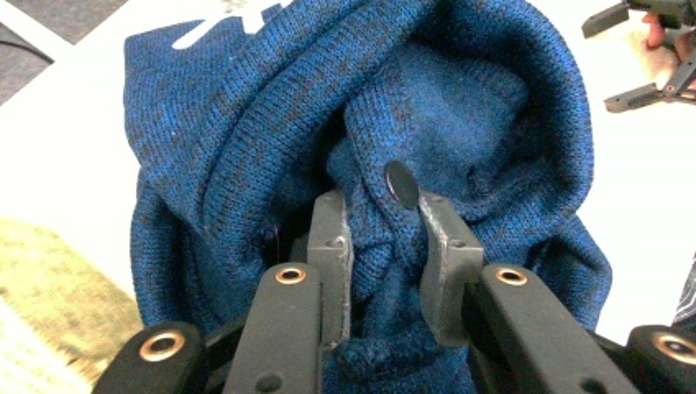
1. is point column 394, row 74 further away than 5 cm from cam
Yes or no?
yes
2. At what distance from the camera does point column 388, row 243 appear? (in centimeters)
8.9 cm
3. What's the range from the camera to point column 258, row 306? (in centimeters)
6.2 cm
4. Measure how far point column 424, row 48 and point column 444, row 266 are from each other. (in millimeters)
60 mm
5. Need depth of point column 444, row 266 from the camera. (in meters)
0.077 m
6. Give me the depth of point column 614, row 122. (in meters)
0.350 m
